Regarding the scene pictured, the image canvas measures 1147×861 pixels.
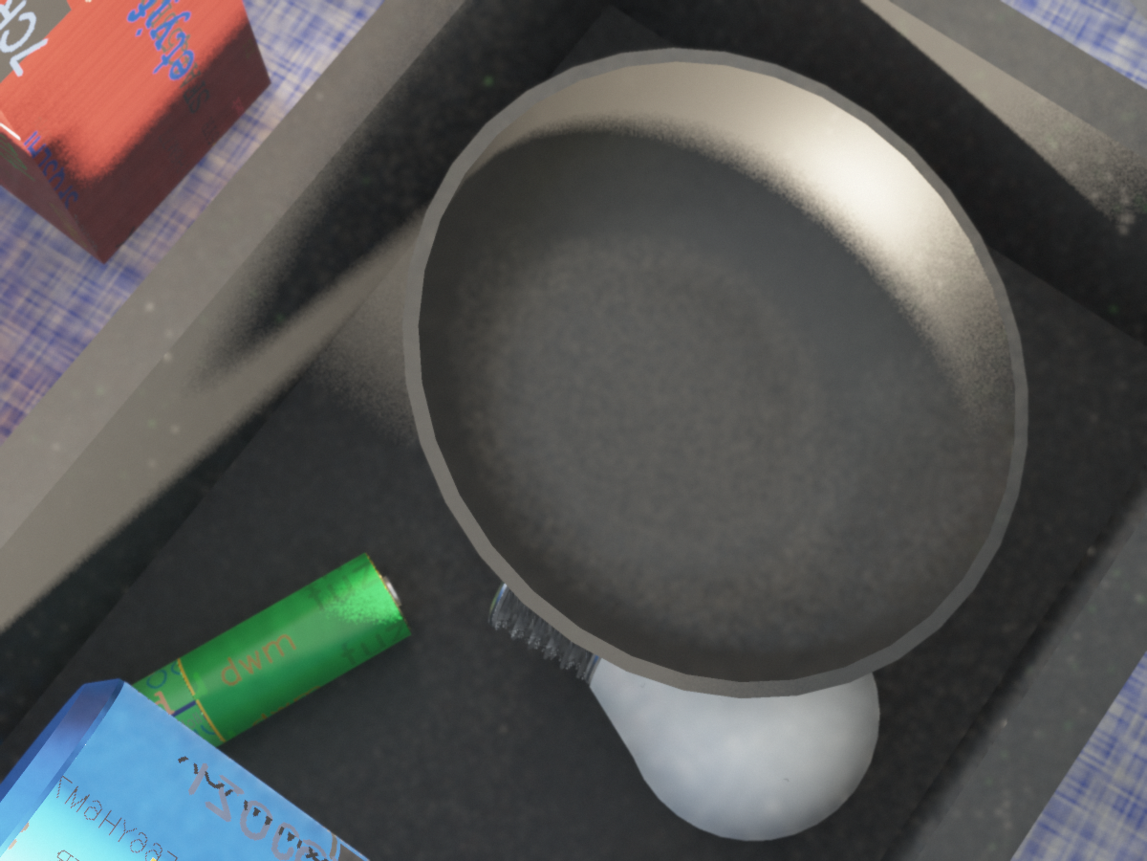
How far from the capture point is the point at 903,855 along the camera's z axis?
0.357 meters

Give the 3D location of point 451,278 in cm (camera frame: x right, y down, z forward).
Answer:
(-2.4, -2.9, 35.6)

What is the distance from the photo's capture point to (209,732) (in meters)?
0.395

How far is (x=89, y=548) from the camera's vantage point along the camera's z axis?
1.273 ft

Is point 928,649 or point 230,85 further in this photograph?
point 230,85

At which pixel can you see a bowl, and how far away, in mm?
[715, 373], 387 mm

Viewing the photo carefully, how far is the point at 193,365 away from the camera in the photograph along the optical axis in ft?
1.239

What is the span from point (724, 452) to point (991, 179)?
9.5 cm

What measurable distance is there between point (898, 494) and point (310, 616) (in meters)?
0.129

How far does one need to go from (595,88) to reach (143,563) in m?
0.153

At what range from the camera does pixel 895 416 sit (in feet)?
1.276

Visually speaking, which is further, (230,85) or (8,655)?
(230,85)

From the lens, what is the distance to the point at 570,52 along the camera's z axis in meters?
0.462

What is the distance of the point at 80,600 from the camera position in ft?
1.315

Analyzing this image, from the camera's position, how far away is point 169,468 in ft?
1.310

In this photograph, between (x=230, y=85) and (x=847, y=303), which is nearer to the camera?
(x=847, y=303)

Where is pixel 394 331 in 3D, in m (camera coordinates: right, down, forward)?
(-0.043, -0.024, 0.440)

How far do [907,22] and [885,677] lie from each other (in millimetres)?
144
